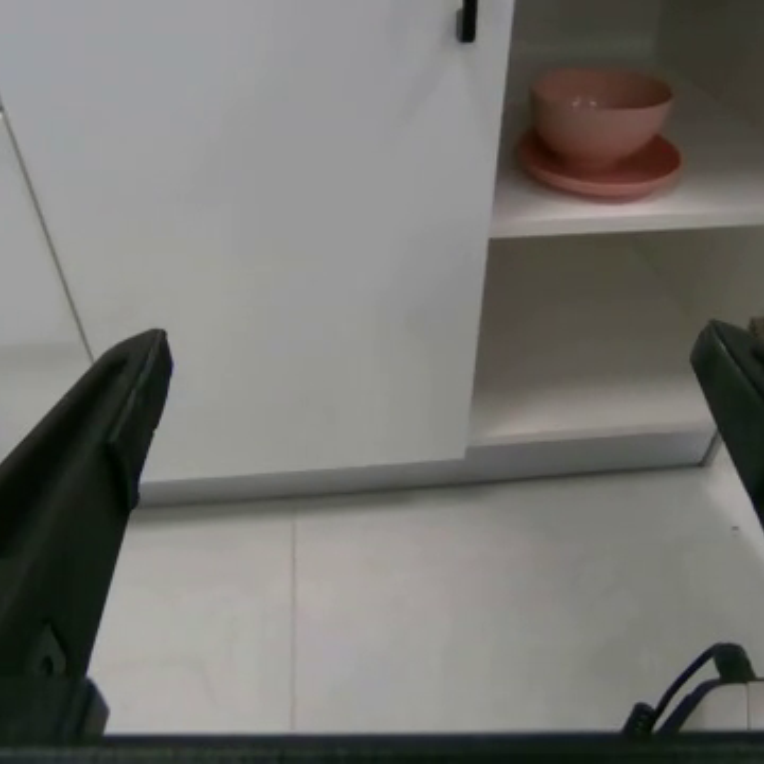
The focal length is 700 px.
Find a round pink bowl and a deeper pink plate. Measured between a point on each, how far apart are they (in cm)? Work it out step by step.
Round pink bowl: pixel (599, 130), depth: about 68.0 cm
Deeper pink plate: pixel (624, 181), depth: about 68.6 cm
Offset in the image plane: about 5.5 cm
Depth offset = 68.6 - 68.0 = 0.6 cm
Distance = sqrt(offset in the image plane^2 + depth offset^2) = sqrt(5.5^2 + 0.6^2) = 5.5 cm
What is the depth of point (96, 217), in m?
0.588
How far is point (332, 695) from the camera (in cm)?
73.2
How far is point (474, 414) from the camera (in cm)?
86.1
